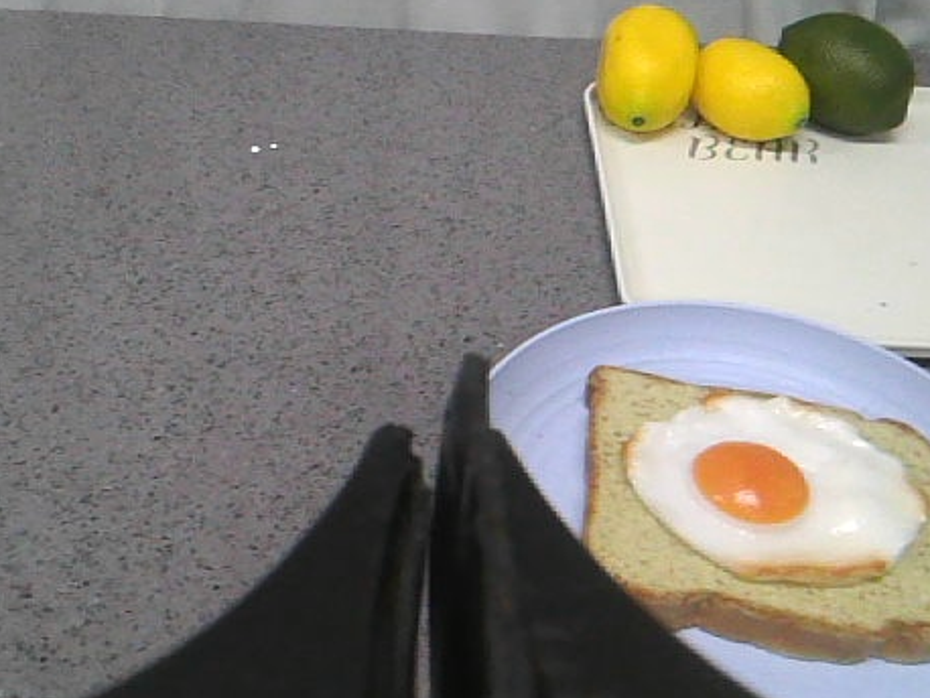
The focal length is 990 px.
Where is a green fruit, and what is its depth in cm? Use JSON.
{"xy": [855, 63], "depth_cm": 59.8}
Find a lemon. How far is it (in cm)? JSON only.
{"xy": [752, 92], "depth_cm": 59.4}
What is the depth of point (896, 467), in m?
0.37
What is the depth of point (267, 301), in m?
0.49
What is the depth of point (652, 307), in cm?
44.3
